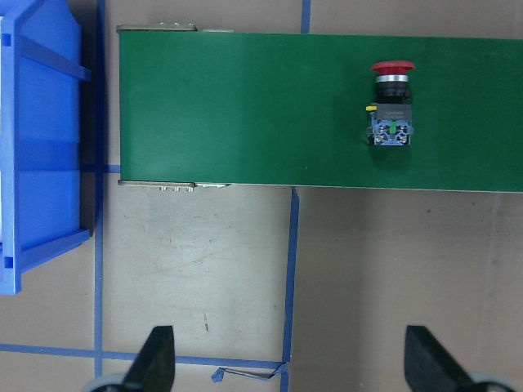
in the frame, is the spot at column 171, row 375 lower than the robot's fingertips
Yes.
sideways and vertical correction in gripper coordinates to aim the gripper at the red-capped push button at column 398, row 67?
Move the gripper 0.114 m right and 0.158 m up.
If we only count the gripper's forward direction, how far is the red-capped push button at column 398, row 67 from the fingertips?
Still 0.220 m.
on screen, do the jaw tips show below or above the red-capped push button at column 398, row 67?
In the frame, the jaw tips are below the red-capped push button at column 398, row 67.
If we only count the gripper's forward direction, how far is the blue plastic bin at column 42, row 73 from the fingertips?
Still 0.223 m.
